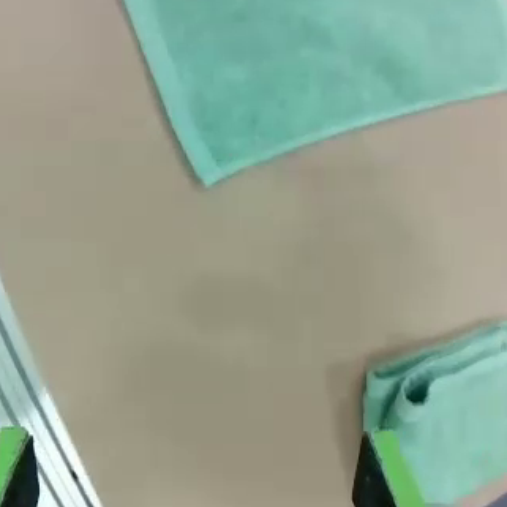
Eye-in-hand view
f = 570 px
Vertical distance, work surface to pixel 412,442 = 1 inch
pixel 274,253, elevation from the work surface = 0 inches
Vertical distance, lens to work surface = 16 inches
